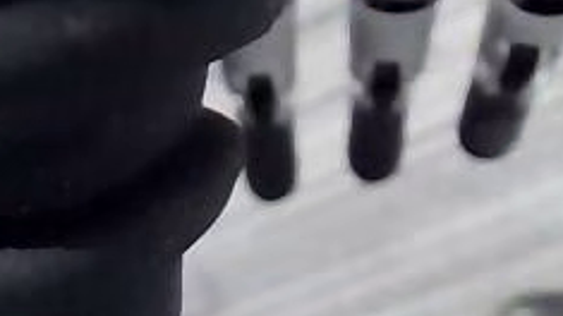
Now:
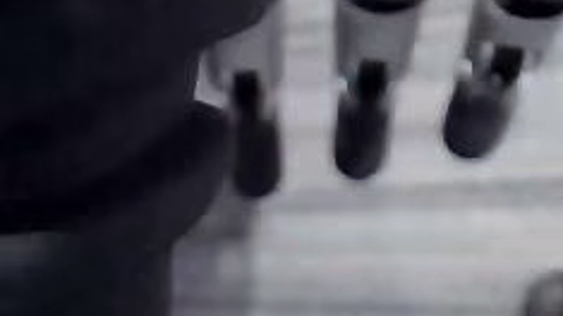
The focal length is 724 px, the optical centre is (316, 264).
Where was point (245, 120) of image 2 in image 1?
on the gripper
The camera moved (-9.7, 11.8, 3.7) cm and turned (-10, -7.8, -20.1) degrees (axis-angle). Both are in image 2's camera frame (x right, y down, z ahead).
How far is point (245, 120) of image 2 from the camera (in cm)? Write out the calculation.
Same point in image 1: it moves with the camera, so can't triangulate
Depth by eye: about 16.1 cm
